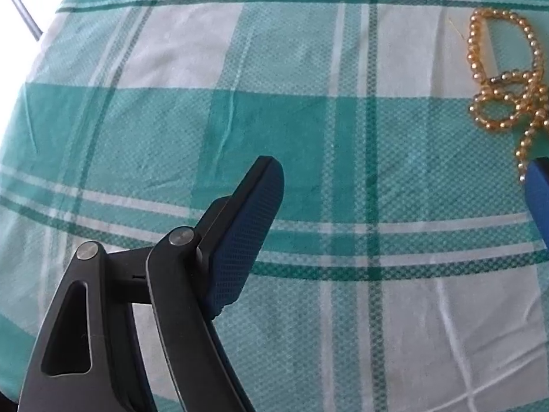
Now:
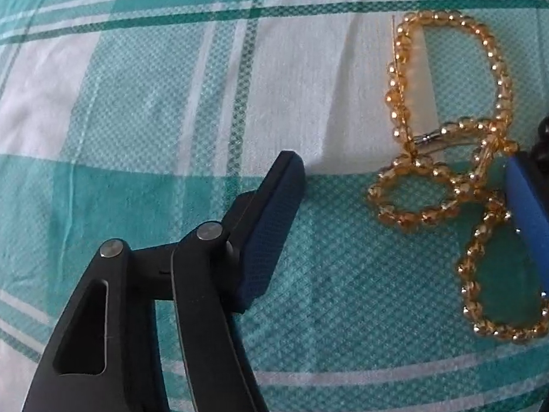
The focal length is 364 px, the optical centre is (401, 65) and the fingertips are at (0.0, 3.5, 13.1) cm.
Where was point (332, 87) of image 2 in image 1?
[433, 49]
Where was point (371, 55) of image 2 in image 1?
[455, 32]
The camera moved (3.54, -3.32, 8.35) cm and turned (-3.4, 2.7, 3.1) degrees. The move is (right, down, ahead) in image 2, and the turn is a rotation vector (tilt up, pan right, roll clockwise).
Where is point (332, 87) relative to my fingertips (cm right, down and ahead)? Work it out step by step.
Match in image 1: (433, 49)
Lens distortion: small
Without the rotation = (433, 49) rotated by (3.4, -2.7, -3.1) degrees = (414, 26)
Shift in x = 414 − 332 = 82 px
Pixels from centre = 414 − 401 = 13 px
Depth = (focal length × move right − pixels from centre × move ahead) ÷ shift = (364 × 3.54 − 13 × 8.35) ÷ 82 = (1288.56 − 108.55) ÷ 82 = 1180.01 ÷ 82 = 14.4 cm
Right of the camera = (x − centre x) × depth ÷ focal length = (332 − 401) × 14.4 ÷ 364 = -2.7 cm
Down from the camera = (y − centre y) × depth ÷ focal length = (87 − 65) × 14.4 ÷ 364 = 0.9 cm
Offset = (right, down, depth) − fingertips = (-2.7, 0.9, 14.4) − (0.0, 3.5, 13.1) = (-2.7, -2.6, 1.3) cm
Between the fingers? no
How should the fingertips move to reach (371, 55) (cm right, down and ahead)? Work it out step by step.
Match in image 1: (455, 32)
Lens distortion: small
Without the rotation = (455, 32) rotated by (3.4, -2.7, -3.1) degrees = (435, 8)
Shift in x = 435 − 371 = 64 px
Pixels from centre = 435 − 401 = 34 px
Depth = (focal length × move right − pixels from centre × move ahead) ÷ shift = (364 × 3.54 − 34 × 8.35) ÷ 64 = (1288.56 − 283.9) ÷ 64 = 1004.66 ÷ 64 = 15.7 cm
Right of the camera = (x − centre x) × depth ÷ focal length = (371 − 401) × 15.7 ÷ 364 = -1.3 cm
Down from the camera = (y − centre y) × depth ÷ focal length = (55 − 65) × 15.7 ÷ 364 = -0.4 cm
Offset = (right, down, depth) − fingertips = (-1.3, -0.4, 15.7) − (0.0, 3.5, 13.1) = (-1.3, -3.9, 2.6) cm
Between the fingers? no
